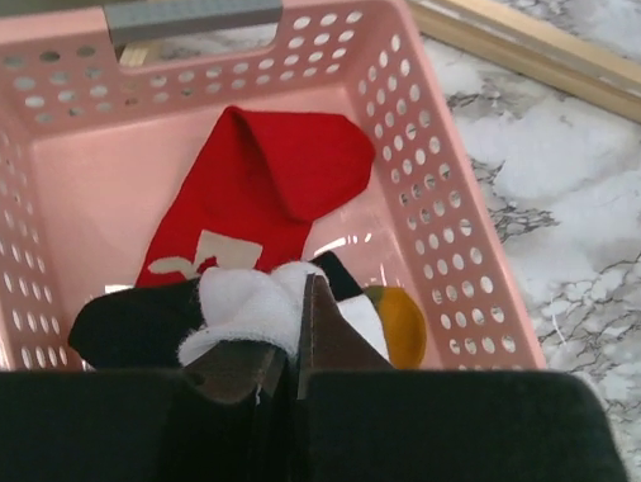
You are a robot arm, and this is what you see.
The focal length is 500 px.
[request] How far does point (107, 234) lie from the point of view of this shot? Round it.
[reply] 11in
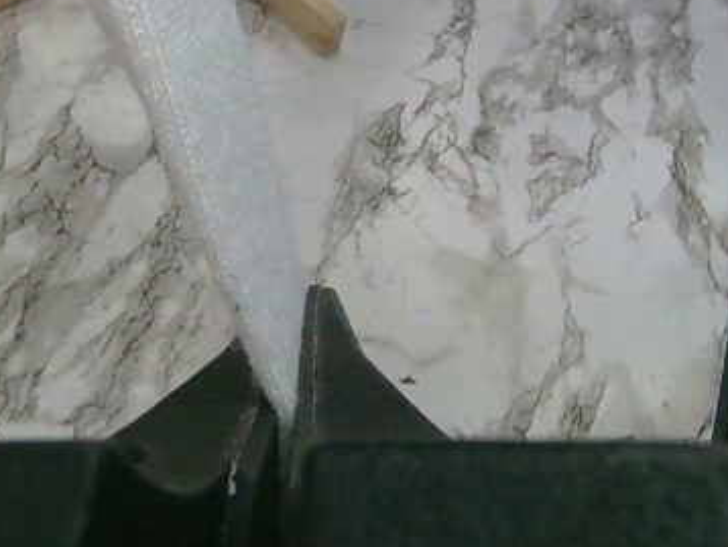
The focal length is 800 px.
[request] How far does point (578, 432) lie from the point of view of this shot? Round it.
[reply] 15in
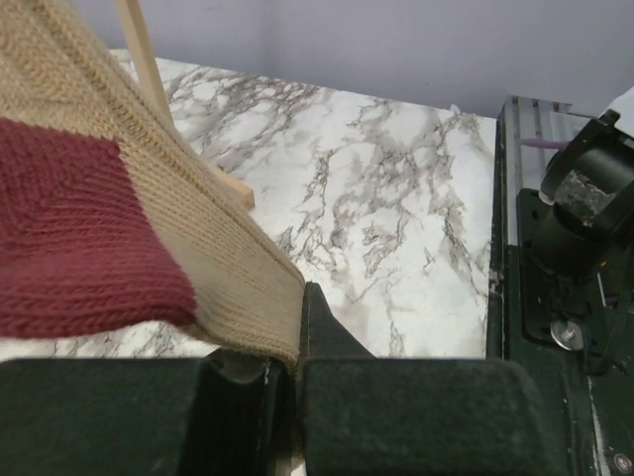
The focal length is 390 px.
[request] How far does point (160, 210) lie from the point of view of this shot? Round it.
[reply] 3in
